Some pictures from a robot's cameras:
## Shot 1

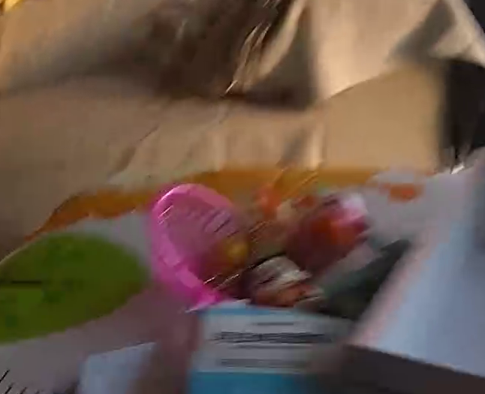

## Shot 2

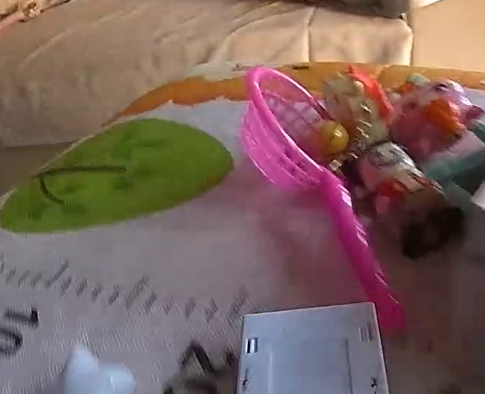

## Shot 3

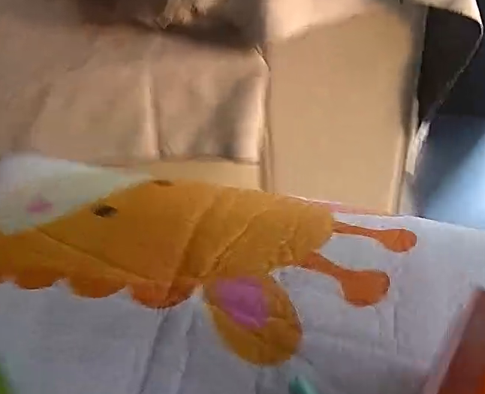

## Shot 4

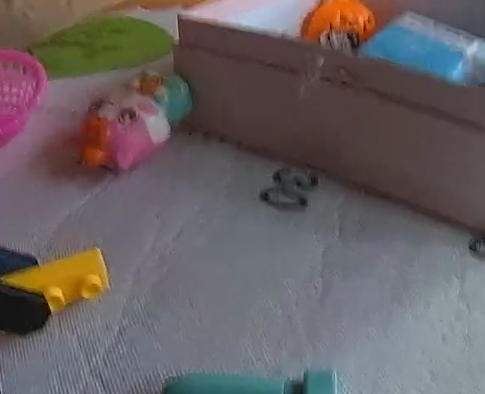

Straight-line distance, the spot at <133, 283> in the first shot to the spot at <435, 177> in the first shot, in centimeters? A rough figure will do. 24 cm
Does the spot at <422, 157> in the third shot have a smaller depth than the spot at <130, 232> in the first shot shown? no
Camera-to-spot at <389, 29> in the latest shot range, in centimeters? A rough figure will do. 33 cm
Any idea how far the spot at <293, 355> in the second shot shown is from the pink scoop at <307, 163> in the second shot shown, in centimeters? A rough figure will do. 14 cm
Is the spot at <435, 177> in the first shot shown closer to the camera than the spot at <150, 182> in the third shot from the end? no
